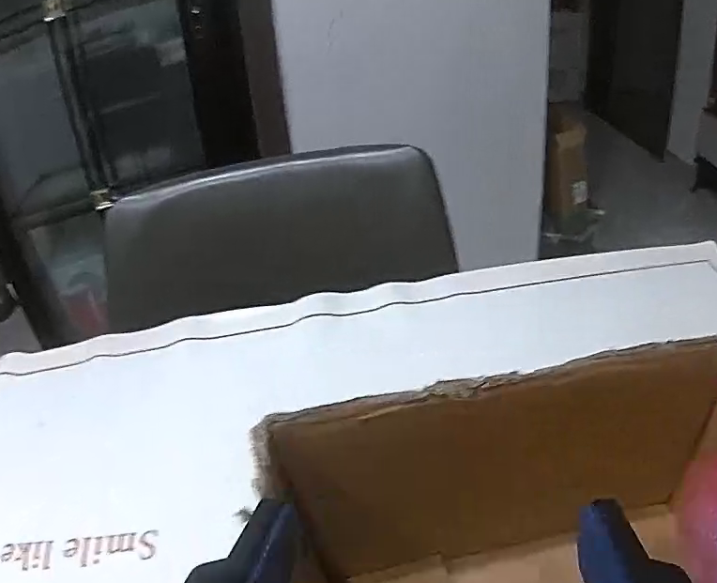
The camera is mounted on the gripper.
Prompt: Depth of the spot at pixel <285, 39> from the viewer? No need to be exact.
Response: about 1.1 m

Prompt: Depth to the spot at pixel <694, 150>, please. No need to be exact.
Response: about 2.2 m

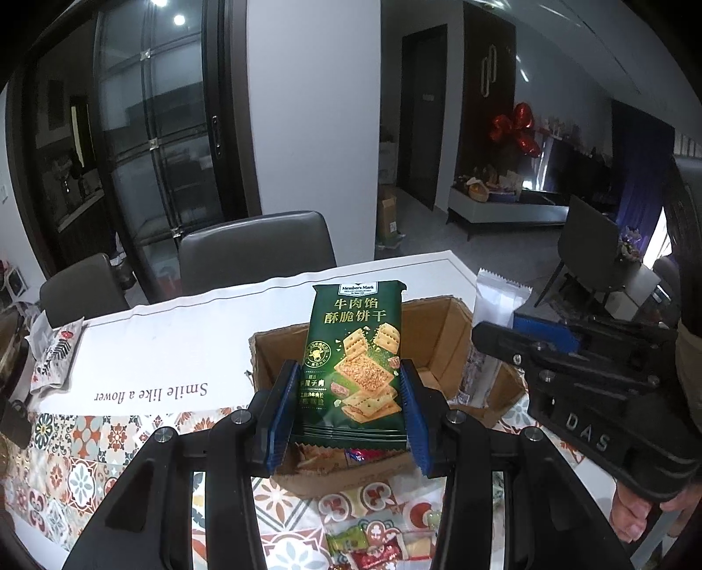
Prompt: Depth of the spot at pixel <199, 192> from the viewer? No need to be exact.
Response: about 1.1 m

Prompt: Depth to the spot at pixel <410, 129>, please. No need to be exact.
Response: about 2.7 m

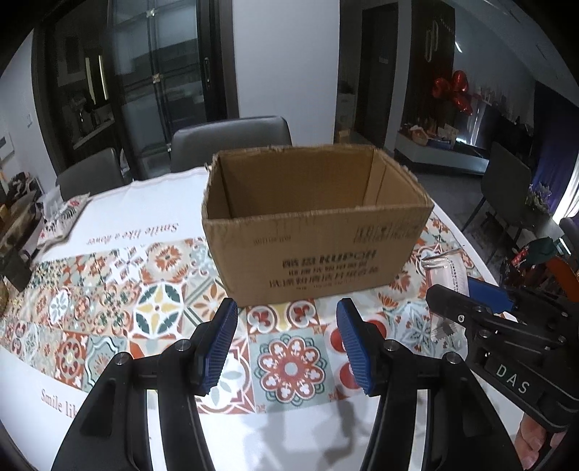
Prompt: Depth of the spot at pixel <300, 116> from the viewer? No need to be exact.
Response: about 1.2 m

Prompt: Depth to the spot at pixel <212, 125>, please. No need to be exact.
Response: about 0.6 m

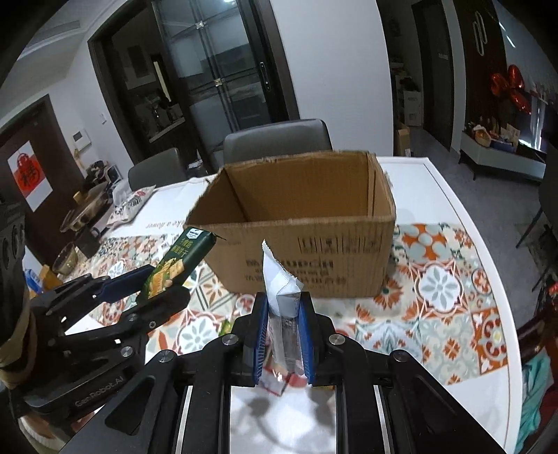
Prompt: Depth of the spot at pixel <120, 116> from the viewer? No need to be exact.
Response: about 1.3 m

Prompt: Depth to the spot at pixel <333, 201>, please. No need to be exact.
Response: about 0.3 m

